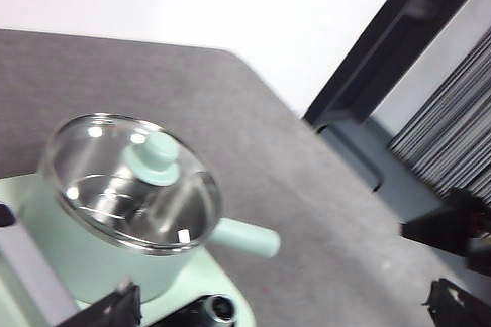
[request] Say whether the handle seen at (249,237) is less than 50 cm from the pincer tips.
(A) No
(B) Yes
[reply] B
[request] How far past the fingertips, in the pointing direction, is the lid?
(A) 12.4 cm
(B) 6.0 cm
(C) 26.0 cm
(D) 54.2 cm
[reply] C
[request] Determine the left-right offset of the lid from the fingertips.
(A) 13.7 cm to the left
(B) 13.7 cm to the right
[reply] A
